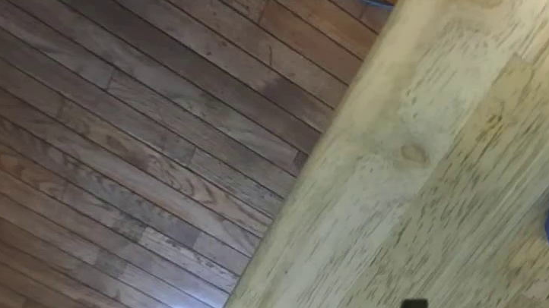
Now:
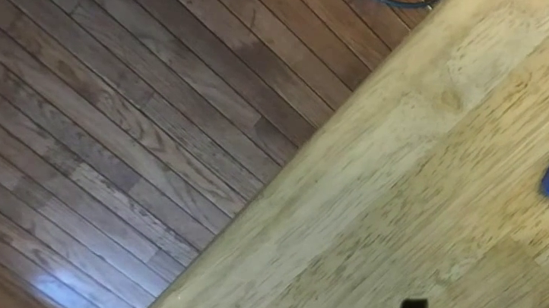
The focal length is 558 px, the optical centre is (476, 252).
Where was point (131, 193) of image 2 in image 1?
[196, 247]
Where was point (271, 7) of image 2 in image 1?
[284, 41]
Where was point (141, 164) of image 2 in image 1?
[198, 218]
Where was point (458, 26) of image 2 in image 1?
[400, 65]
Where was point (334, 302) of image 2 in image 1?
out of view
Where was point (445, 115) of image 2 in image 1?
[411, 173]
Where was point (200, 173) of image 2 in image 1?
[252, 217]
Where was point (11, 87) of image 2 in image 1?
[71, 169]
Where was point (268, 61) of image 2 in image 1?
[293, 95]
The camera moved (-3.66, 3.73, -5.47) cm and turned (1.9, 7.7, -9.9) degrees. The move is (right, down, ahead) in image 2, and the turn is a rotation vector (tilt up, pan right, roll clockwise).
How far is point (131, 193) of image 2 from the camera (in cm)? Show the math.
Match in image 1: (196, 247)
Lens distortion: small
Without the rotation = (196, 247) rotated by (-1.9, -7.7, 9.9) degrees = (99, 207)
Shift in x = 99 - 131 = -32 px
Pixels from centre = 99 - 476 = -377 px
Depth = (focal length * move right - pixels from centre * move ahead) / shift = (558 * (-3.66) - (-377) * (-5.47)) / (-32) = (-2042.28 - 2062.19) / (-32) = -4104.47 / (-32) = 128.3 cm
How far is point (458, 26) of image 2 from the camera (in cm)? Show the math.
Match in image 1: (400, 65)
Lens distortion: small
Without the rotation = (400, 65) rotated by (-1.9, -7.7, 9.9) degrees = (356, 64)
Shift in x = 356 - 458 = -102 px
Pixels from centre = 356 - 476 = -120 px
Depth = (focal length * move right - pixels from centre * move ahead) / shift = (558 * (-3.66) - (-120) * (-5.47)) / (-102) = (-2042.28 - 656.4) / (-102) = -2698.68 / (-102) = 26.5 cm
